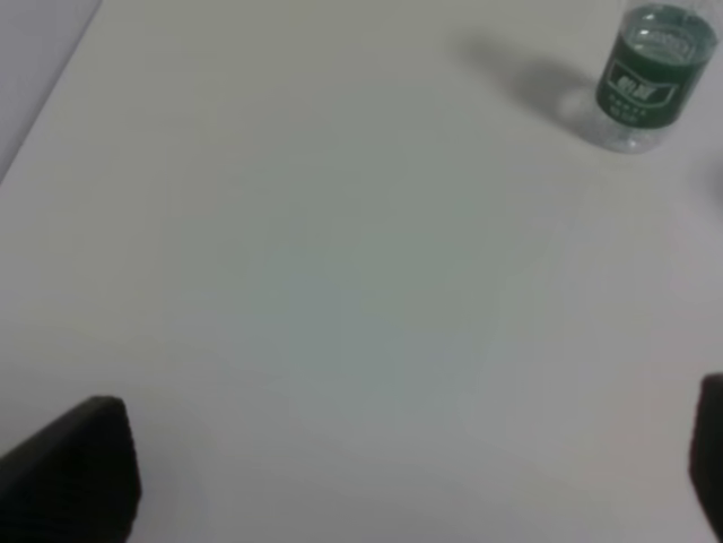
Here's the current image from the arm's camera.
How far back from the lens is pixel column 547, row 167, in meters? 0.456 meters
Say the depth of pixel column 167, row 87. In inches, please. 19.4 inches
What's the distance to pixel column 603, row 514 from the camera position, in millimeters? 321 millimeters
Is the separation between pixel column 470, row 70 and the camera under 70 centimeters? yes
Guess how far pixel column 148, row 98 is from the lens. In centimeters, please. 48.6 centimeters
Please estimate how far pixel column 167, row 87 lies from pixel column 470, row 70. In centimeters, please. 22.0 centimeters
